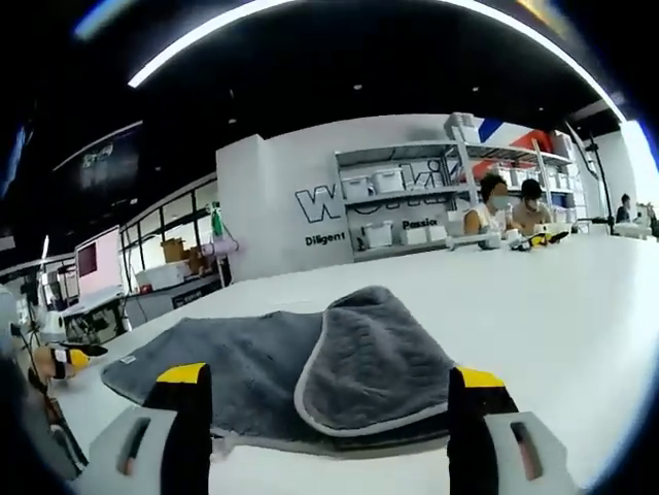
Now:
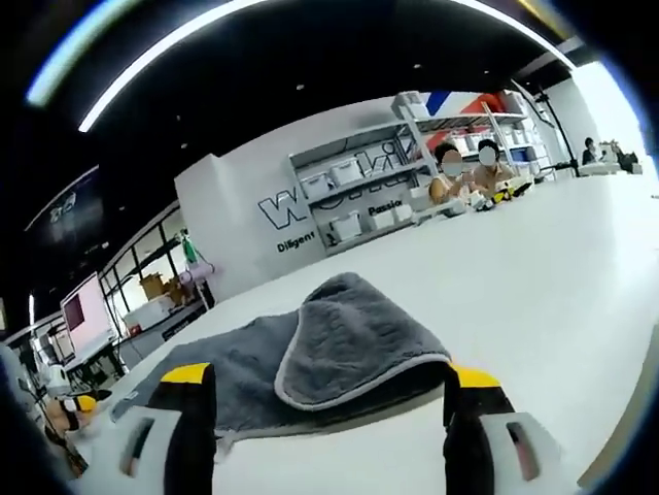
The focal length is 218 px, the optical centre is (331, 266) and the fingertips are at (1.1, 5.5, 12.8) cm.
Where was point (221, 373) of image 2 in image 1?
[230, 365]
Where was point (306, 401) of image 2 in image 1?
[326, 423]
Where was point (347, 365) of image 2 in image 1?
[374, 392]
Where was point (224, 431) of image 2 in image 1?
[226, 431]
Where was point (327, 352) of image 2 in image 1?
[352, 370]
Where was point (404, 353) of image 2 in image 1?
[439, 394]
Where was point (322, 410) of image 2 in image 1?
[343, 437]
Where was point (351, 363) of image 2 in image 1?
[379, 390]
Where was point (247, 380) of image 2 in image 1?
[258, 380]
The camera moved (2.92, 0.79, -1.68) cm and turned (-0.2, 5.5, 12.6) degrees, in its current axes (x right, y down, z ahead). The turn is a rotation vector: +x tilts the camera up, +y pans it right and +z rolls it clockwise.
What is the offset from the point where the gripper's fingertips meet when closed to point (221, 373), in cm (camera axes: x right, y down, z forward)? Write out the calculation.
Same point in image 1: (230, 365)
Lens distortion: too large to triangulate
Depth ≈ 26.1 cm
Right of the camera ≈ -15.9 cm
Down from the camera ≈ 15.6 cm
Offset = (right, down, depth) - fingertips = (-15.9, 15.6, 26.1) - (1.1, 5.5, 12.8) = (-17.0, 10.1, 13.3) cm
Would closing now pinch that exact spot? no
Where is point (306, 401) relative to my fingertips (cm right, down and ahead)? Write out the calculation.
Same point in image 1: (326, 423)
Lens distortion: too large to triangulate
Depth ≈ 14.6 cm
Right of the camera ≈ -1.9 cm
Down from the camera ≈ 10.5 cm
Offset = (right, down, depth) - fingertips = (-1.9, 10.5, 14.6) - (1.1, 5.5, 12.8) = (-3.0, 5.0, 1.8) cm
Would closing now pinch that exact spot? no
